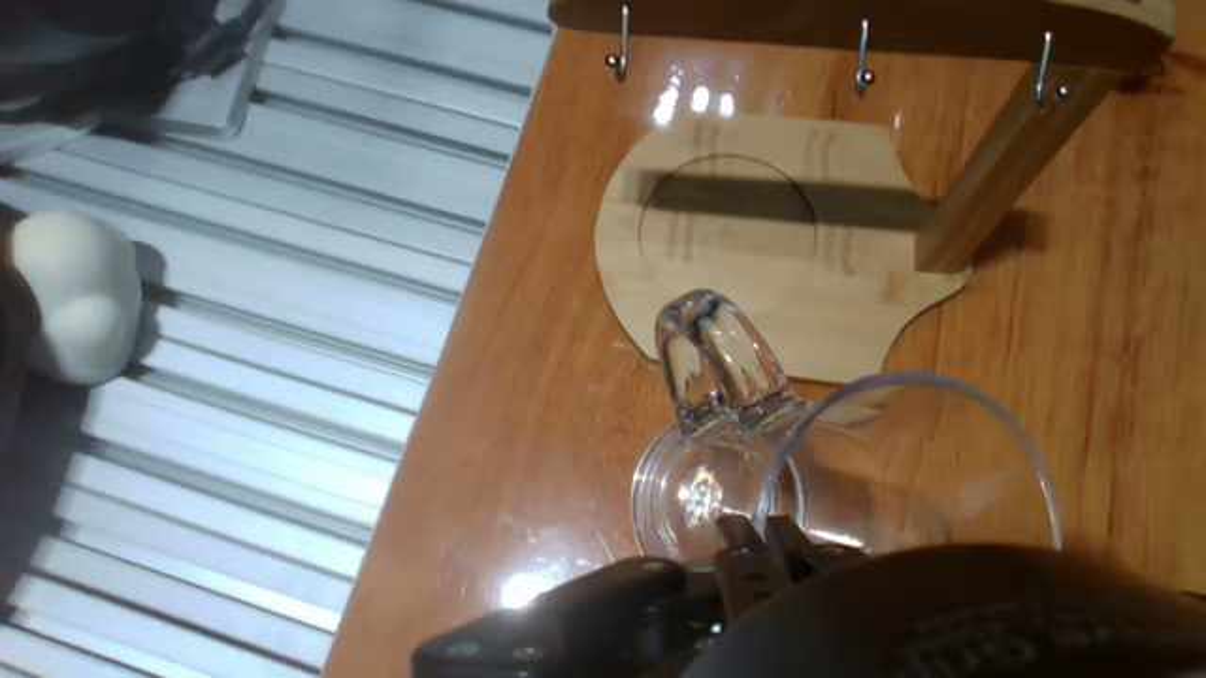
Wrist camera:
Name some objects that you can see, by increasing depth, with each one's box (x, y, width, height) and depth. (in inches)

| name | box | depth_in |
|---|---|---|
| wooden mug rack | [548, 0, 628, 382] | 10.8 |
| white rounded object | [8, 211, 133, 175] | 17.0 |
| black plastic object | [0, 0, 268, 122] | 17.5 |

